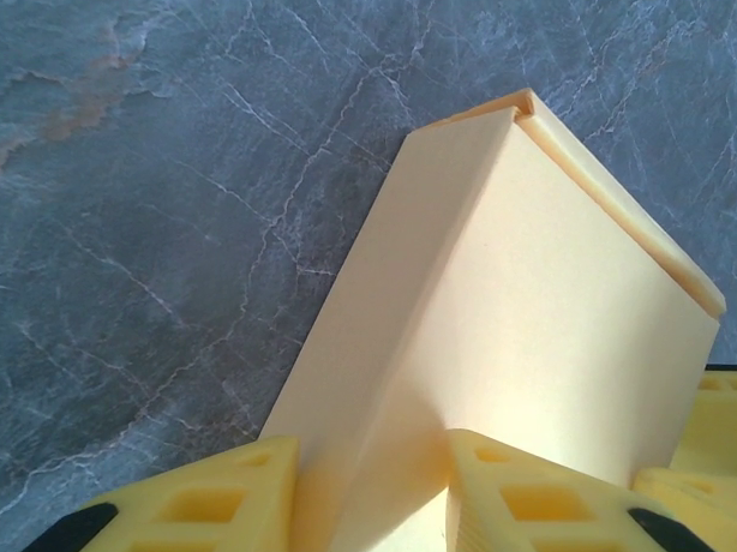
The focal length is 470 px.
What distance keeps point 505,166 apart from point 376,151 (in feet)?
0.14

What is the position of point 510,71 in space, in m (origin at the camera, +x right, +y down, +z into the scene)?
(0.043, -0.062, 0.144)

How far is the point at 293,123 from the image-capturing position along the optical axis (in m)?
0.11

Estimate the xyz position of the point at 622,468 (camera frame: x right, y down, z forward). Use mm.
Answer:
(65, 50, 121)

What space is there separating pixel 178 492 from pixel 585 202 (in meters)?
0.10

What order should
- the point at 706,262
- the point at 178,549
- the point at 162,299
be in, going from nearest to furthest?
1. the point at 178,549
2. the point at 162,299
3. the point at 706,262

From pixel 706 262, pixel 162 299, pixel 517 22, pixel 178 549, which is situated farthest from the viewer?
pixel 706 262

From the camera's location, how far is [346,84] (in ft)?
0.39

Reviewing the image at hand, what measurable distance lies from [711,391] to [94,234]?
0.18 metres

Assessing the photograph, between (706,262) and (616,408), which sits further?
(706,262)

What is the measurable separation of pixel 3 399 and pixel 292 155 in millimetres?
78

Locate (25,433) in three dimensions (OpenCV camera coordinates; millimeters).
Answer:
(-68, 31, 92)

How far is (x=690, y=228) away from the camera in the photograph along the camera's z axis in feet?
0.66

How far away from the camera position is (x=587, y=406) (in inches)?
4.36

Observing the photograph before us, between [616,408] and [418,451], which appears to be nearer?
[418,451]

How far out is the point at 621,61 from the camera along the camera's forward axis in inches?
6.66

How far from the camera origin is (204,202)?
4.11 inches

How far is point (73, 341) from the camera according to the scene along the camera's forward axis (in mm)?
94

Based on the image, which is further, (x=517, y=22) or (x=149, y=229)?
(x=517, y=22)

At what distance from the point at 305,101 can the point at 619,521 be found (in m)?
0.10

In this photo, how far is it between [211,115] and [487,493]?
0.301 ft

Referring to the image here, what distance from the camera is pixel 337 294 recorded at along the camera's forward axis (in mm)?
116

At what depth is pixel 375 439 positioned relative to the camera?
0.08 metres
